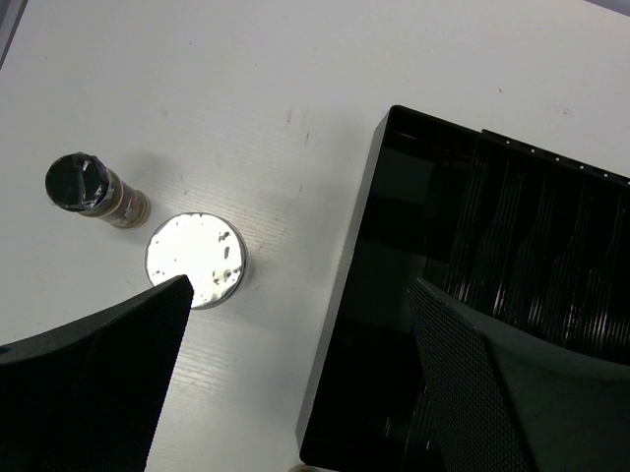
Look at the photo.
How far into the scene is the tray at (395, 255), counting from the camera? No need to be exact. Tell me briefly.
Answer: 15in.
From the camera, how far is the spot at pixel (116, 39)? No need to be exact. Tell me briefly.
Answer: Maybe 15in.
What depth does the camera see the dark black-capped jar at? No need to be exact. Answer in a sentence.
Answer: The dark black-capped jar sits about 10in away.
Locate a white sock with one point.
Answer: No white sock in view, so I can't say.
From this vantage point, how far off is the spot at pixel (560, 301)? No need to be exact. Tell me briefly.
Answer: Maybe 16in.
